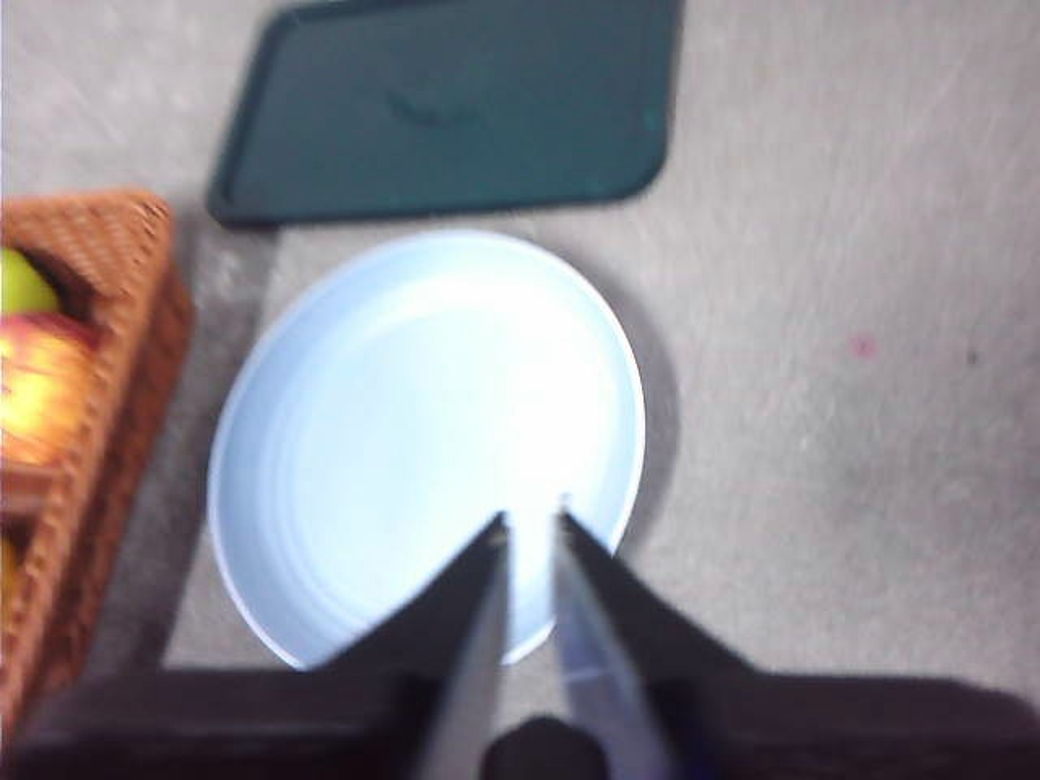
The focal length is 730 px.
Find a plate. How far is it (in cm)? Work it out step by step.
Pixel: (449, 382)
Edges: (213, 453), (642, 442)
Size in pixels = √((642 − 213)² + (453 − 442)²) = 429 px
Physical size ≈ 19.4 cm
Distance = focal length × physical size ÷ size in pixels = 730 × 19.4 ÷ 429 = 33.0 cm
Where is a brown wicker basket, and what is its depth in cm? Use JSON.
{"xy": [106, 242], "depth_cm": 39.1}
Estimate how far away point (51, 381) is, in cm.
33.8
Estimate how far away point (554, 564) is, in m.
0.12
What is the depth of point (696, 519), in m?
0.29
